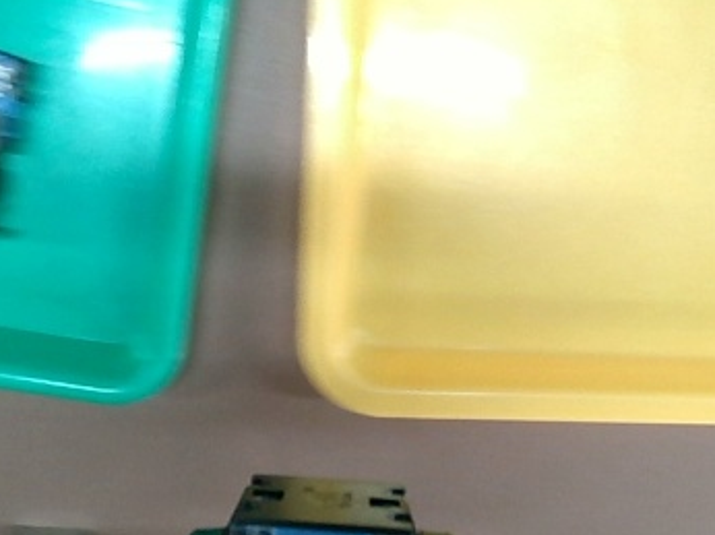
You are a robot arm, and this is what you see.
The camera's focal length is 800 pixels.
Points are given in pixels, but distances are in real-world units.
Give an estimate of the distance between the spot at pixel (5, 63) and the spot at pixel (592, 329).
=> 28.2 centimeters
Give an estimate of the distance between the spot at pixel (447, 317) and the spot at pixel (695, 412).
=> 12.4 centimeters
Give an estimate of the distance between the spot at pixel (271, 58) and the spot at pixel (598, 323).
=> 19.5 centimeters
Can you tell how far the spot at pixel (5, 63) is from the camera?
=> 32.2 centimeters
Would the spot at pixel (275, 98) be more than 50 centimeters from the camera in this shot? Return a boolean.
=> false
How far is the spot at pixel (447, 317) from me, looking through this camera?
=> 37.5 centimeters
